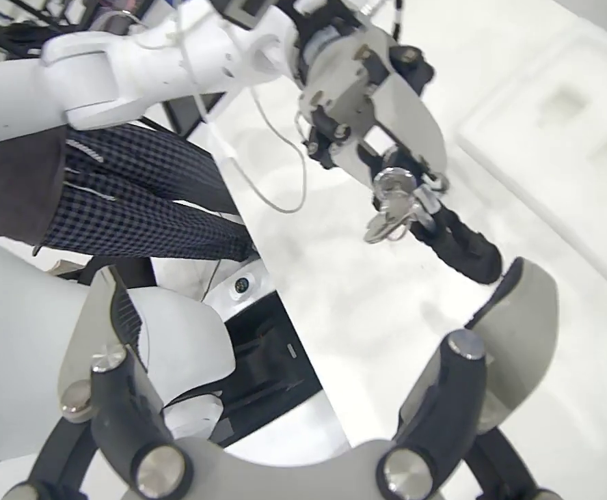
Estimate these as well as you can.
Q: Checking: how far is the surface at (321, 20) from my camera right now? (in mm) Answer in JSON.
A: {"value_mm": 238}
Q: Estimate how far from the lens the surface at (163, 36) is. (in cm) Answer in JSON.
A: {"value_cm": 33.9}
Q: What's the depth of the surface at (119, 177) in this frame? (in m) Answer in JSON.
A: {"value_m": 0.823}
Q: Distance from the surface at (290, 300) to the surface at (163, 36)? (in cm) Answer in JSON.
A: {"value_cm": 42.0}
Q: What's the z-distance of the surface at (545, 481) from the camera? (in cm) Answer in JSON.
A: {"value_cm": 35.9}
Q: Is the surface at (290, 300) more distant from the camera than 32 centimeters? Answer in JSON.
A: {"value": true}
